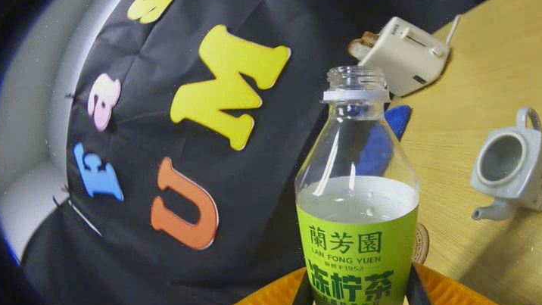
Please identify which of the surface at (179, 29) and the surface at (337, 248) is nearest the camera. the surface at (337, 248)
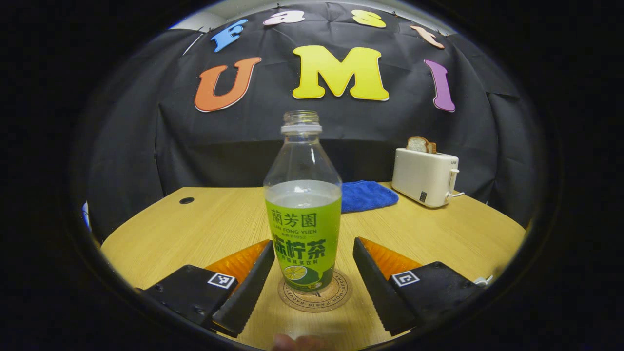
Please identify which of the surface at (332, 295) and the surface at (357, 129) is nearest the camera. the surface at (332, 295)
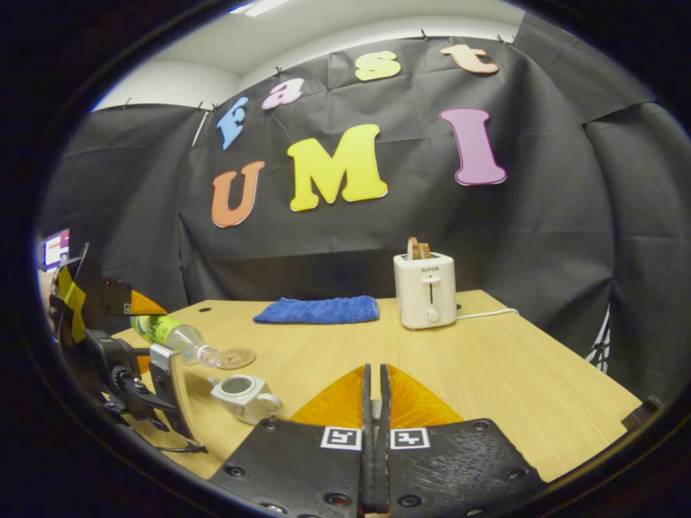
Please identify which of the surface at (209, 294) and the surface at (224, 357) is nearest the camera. the surface at (224, 357)
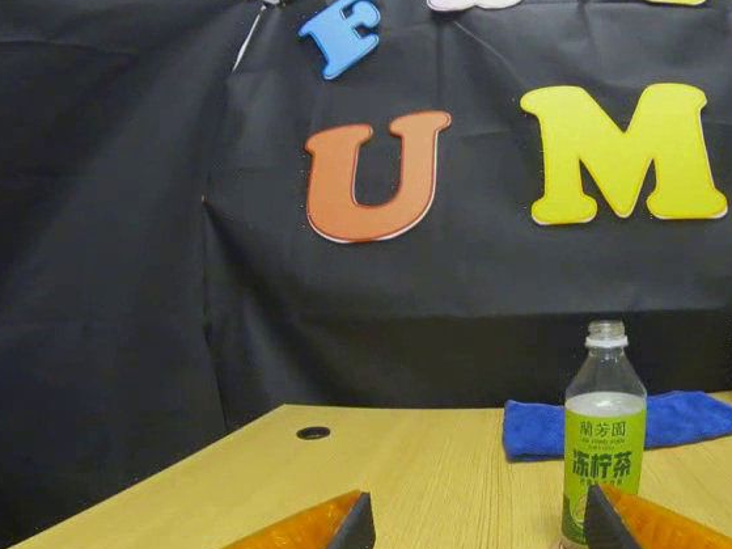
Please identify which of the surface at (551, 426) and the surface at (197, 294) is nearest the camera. the surface at (551, 426)
